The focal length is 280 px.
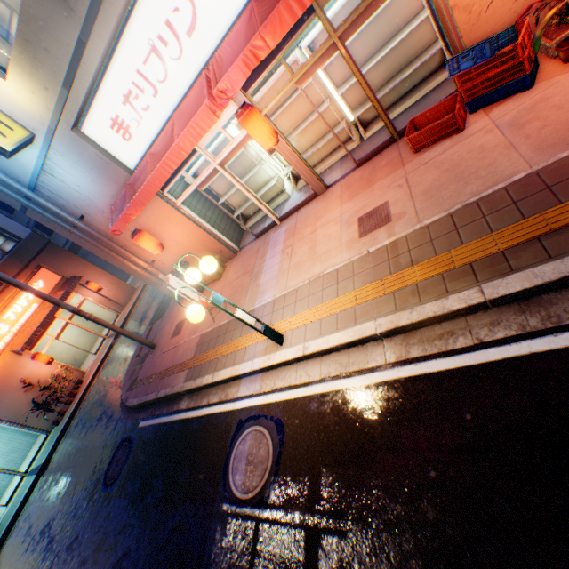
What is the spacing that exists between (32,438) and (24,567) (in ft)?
33.6

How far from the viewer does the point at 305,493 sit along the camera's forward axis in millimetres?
3742

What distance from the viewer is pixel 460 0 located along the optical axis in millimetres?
4605

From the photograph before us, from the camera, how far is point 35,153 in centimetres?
772

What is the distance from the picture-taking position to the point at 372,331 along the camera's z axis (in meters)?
4.12

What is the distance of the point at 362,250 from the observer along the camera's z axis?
5281mm

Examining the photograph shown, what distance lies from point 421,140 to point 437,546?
6.05 meters

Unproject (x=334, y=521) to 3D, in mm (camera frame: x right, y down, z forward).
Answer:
(585, 2760, 3314)

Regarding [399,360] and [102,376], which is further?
[102,376]

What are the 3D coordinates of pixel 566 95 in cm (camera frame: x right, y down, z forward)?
(396, -265, 399)

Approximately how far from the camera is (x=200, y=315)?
4207 millimetres

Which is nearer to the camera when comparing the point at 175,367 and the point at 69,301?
the point at 175,367

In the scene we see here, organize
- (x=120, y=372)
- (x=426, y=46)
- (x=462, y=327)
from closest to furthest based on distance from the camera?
(x=462, y=327) → (x=426, y=46) → (x=120, y=372)

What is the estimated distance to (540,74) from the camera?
14.9 ft

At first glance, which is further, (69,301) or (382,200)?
(69,301)

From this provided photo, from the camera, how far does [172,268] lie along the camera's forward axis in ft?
35.3

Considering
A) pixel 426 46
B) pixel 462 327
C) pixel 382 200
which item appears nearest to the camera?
pixel 462 327

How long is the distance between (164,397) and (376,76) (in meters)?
10.1

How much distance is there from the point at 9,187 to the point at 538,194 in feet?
42.1

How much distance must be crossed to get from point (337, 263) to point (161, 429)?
244 inches

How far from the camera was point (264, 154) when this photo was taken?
8.37 meters

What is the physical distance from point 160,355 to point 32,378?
35.9 ft

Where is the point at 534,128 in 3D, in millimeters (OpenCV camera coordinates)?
(3574, -2228, 4062)
